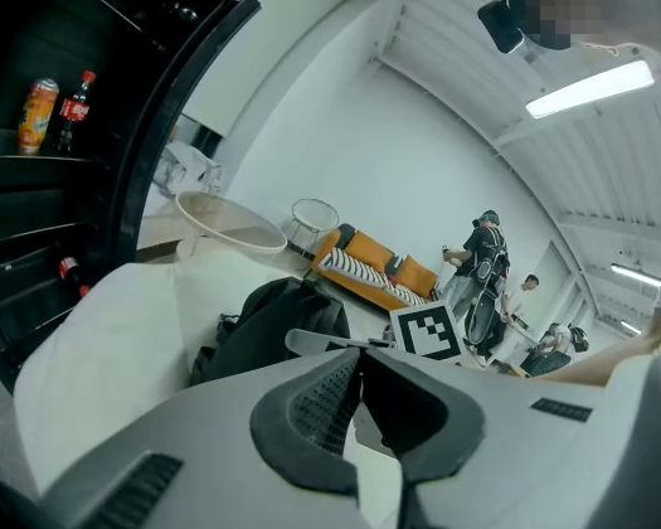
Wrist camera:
Question: How far from the camera would you say the surface at <356, 208> is? Reply in plain English.
Answer: About 2.25 m.

Question: is the surface at <248, 236> more distant from the lens than the surface at <378, 124>
Yes or no?
Answer: No.

Question: Estimate the distance from the camera to the surface at <389, 207>. Reply in plain English.
Answer: It's 2.21 m away.

Question: Tell me the distance between the camera and the surface at <397, 161>. Reply in plain English.
Answer: It's roughly 2.05 m from the lens.

Question: Distance, the surface at <248, 236> to the surface at <378, 124>? Reply in plain English.
Answer: About 2.02 m apart.

Question: Let me know the depth of the surface at <450, 142>. Reply in plain English.
Answer: I'd say 1.90 m.

Question: What's the range from the camera to the surface at <295, 188>? Reply in plain English.
Answer: 2.21 m, roughly.

Question: What's the distance between the surface at <295, 188> and the surface at <397, 161>? Reply in plain English.
Answer: Somewhere around 1.30 m.

